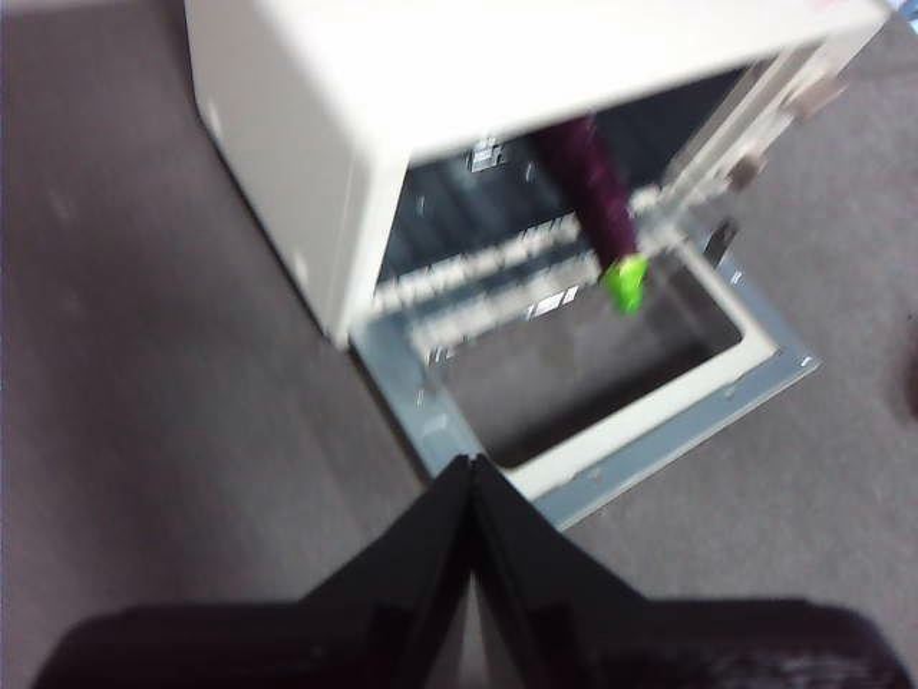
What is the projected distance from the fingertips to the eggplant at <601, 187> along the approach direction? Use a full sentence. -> The forward distance from the fingertips along the approach axis to the eggplant at <601, 187> is 11.6 in.
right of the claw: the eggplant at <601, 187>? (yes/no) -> yes
